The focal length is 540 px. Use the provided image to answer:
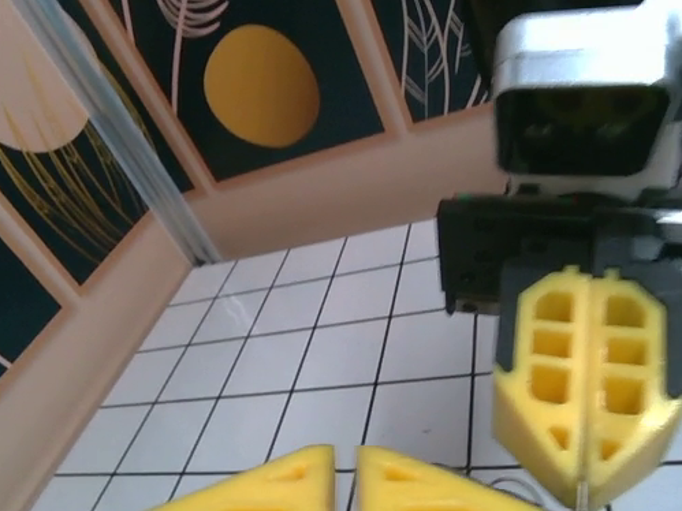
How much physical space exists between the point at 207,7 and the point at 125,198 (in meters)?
0.33

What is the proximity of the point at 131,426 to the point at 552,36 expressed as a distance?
25.69 inches

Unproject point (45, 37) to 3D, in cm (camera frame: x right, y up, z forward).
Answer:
(-42.9, 31.7, 78.6)

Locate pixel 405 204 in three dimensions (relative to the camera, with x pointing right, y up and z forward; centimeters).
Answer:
(10.0, 7.9, 84.5)

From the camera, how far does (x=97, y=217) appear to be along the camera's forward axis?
0.82 meters

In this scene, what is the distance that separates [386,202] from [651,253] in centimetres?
69.7

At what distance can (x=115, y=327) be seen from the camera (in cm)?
81.2

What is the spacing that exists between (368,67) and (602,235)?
628 millimetres

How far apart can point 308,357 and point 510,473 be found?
0.28 m

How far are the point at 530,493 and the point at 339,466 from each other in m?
0.37

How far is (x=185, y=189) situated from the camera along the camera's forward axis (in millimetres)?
937

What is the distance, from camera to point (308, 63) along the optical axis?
75.8 centimetres

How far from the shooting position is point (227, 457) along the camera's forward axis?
21.51 inches

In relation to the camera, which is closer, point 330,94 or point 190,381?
point 190,381

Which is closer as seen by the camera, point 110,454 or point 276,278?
point 110,454

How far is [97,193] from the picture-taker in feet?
2.72

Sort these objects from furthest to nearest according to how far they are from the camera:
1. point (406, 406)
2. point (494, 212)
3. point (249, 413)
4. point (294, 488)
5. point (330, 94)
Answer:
point (330, 94)
point (249, 413)
point (406, 406)
point (494, 212)
point (294, 488)

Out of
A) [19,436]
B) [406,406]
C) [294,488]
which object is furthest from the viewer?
[19,436]

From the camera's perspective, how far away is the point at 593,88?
5.09 inches

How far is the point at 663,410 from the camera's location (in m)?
0.14

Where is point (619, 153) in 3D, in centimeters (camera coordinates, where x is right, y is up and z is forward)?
(7.6, 2.8, 14.8)

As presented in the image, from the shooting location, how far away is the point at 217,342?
28.43 inches

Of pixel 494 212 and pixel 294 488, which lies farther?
pixel 494 212
